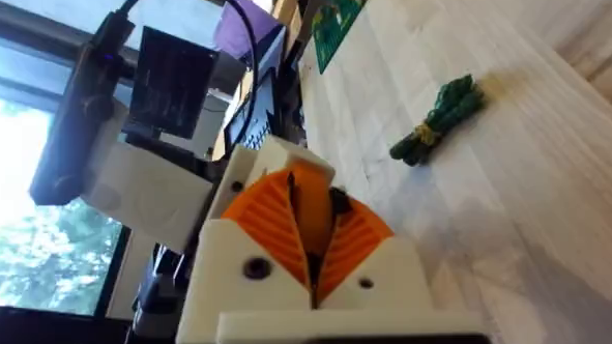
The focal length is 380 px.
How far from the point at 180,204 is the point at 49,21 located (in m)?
3.917

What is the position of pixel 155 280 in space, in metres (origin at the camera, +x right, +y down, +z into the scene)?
(-0.167, 0.120, 0.423)

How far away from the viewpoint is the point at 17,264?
269.7 centimetres

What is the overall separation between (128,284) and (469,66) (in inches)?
109.93

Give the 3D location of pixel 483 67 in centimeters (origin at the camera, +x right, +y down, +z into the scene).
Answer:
(15.6, -9.2, 33.1)

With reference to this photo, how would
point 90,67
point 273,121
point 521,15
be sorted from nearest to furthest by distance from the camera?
1. point 90,67
2. point 521,15
3. point 273,121

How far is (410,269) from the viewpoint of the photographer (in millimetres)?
144

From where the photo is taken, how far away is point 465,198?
0.311 metres

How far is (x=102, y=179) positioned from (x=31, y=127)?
3.742 metres

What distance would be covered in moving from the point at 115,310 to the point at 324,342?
2915mm

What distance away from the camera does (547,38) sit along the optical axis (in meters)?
0.279

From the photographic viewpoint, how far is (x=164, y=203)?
28.3 cm

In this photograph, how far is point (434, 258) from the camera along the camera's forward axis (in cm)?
32.5

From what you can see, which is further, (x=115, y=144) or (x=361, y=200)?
(x=361, y=200)

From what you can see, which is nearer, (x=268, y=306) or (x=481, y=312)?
(x=268, y=306)

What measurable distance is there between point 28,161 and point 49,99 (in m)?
0.583

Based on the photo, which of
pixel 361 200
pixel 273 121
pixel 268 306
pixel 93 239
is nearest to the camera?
pixel 268 306

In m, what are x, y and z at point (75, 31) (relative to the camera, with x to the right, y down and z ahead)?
(-2.048, -1.247, 3.344)

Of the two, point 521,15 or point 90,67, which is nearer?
point 90,67

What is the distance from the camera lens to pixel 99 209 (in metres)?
0.286

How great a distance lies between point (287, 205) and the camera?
173mm

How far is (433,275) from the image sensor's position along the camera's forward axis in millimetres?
321

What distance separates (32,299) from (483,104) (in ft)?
10.575
